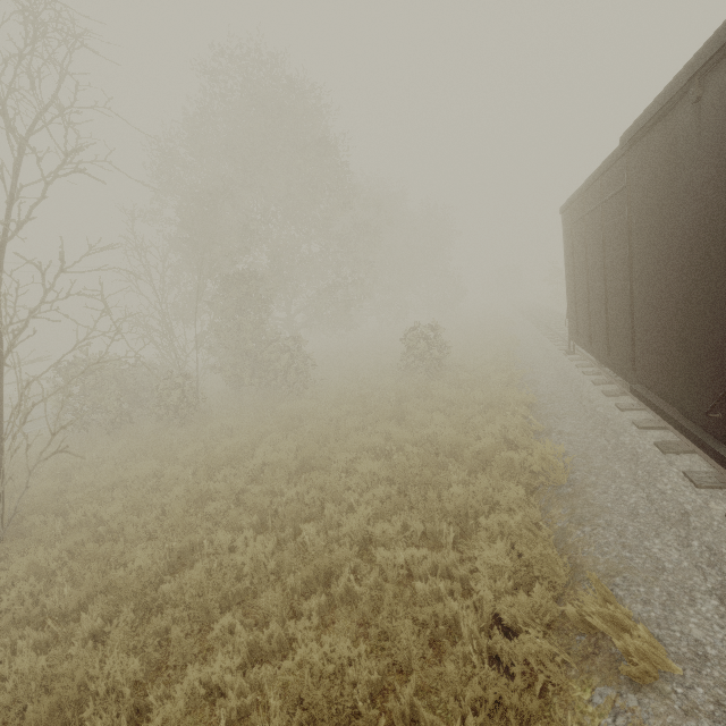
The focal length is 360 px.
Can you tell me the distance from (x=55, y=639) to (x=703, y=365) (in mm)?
8622

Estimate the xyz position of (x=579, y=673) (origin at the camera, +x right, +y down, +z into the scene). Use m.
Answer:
(1.96, 2.82, 3.30)

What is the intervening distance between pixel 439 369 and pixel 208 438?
947cm

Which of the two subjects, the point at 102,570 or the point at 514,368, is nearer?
the point at 102,570

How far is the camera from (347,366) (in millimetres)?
19391

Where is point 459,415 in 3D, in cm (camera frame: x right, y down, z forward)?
(244, 133, 912)

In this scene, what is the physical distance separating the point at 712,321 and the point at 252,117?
21.0 meters

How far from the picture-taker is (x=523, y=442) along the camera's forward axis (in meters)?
7.38

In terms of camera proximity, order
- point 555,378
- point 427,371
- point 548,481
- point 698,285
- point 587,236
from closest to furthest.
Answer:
point 698,285 → point 548,481 → point 587,236 → point 555,378 → point 427,371

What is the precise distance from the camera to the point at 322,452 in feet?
29.9

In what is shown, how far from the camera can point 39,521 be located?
732cm

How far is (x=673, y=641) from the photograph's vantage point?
10.3 ft

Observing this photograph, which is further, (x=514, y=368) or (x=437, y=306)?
(x=437, y=306)

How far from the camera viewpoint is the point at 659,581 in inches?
147

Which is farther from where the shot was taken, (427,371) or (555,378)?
(427,371)

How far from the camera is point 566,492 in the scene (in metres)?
5.61

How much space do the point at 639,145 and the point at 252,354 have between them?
15.2 m

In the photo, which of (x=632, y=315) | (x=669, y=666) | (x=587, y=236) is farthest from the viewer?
(x=587, y=236)

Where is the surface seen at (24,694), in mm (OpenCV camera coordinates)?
(-3729, 3654, 3998)

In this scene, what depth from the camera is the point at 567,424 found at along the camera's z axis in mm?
7859

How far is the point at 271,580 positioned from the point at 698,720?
448 cm

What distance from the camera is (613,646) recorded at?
130 inches
